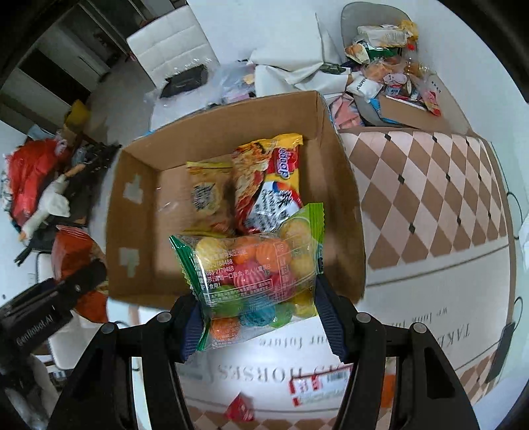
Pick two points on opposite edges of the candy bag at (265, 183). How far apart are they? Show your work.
Actual size ~ 9.7 cm
Opposite edges: (235, 185), (298, 182)
Size in pixels = sqrt((298 - 235)**2 + (185 - 182)**2) = 63 px
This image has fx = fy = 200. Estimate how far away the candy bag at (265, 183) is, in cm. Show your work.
Depth = focal length * actual size / size in pixels = 200 * 9.7 / 63 = 30.8 cm
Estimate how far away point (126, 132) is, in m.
1.663
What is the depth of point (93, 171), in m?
1.441
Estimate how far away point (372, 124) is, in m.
0.683
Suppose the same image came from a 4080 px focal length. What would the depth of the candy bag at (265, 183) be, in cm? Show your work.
Depth = focal length * actual size / size in pixels = 4080 * 9.7 / 63 = 628.2 cm
